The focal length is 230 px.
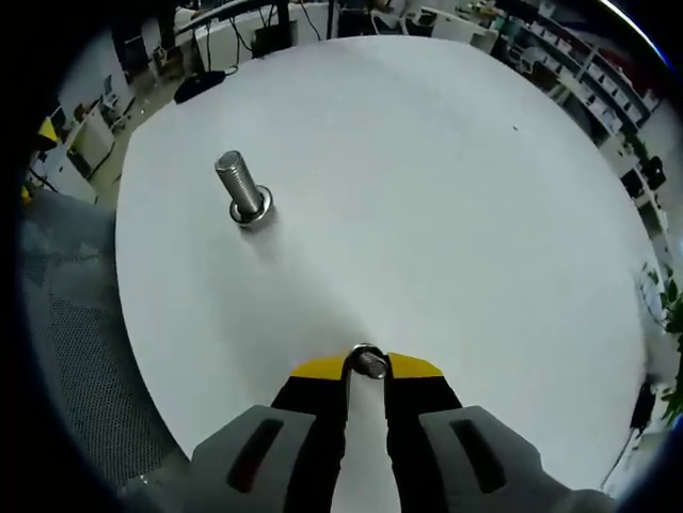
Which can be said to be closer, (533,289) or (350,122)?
(533,289)

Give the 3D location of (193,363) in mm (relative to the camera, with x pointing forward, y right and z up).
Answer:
(125, -126, -83)

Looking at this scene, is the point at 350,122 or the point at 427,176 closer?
the point at 427,176

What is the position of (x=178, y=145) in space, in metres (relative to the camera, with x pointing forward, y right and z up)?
(0.208, -0.243, 0.149)

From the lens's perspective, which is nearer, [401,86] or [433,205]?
[433,205]

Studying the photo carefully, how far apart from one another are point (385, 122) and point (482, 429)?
27.7cm

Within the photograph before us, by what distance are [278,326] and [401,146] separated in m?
0.204

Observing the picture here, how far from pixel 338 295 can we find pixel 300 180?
108 mm

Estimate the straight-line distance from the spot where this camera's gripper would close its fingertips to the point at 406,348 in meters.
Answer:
0.030

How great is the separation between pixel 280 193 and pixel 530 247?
25.1 cm

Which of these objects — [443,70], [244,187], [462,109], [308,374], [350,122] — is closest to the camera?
[308,374]

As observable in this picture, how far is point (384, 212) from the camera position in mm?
183

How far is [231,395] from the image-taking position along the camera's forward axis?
0.121 metres

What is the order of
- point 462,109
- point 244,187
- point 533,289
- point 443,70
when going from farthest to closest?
point 443,70
point 462,109
point 533,289
point 244,187

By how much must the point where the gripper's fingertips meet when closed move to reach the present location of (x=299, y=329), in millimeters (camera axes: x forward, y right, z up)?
(17, -51, 5)

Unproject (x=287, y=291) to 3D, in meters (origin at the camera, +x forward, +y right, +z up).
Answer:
(0.154, -0.049, -0.025)

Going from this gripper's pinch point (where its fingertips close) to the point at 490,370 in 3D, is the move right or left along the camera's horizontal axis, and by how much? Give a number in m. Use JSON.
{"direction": "right", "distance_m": 0.094}

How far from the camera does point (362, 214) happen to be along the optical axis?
180mm

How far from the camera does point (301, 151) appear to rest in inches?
8.00

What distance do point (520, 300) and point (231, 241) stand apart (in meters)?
0.256

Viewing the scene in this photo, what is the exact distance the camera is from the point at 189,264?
0.504ft

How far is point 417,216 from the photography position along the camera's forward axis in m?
0.184

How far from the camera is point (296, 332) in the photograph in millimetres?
144

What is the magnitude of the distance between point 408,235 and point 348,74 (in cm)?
30.1

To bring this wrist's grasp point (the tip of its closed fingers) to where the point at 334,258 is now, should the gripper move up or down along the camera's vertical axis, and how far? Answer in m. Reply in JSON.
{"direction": "up", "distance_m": 0.054}

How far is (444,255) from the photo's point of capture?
0.172m

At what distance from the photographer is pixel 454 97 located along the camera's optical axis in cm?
27.9
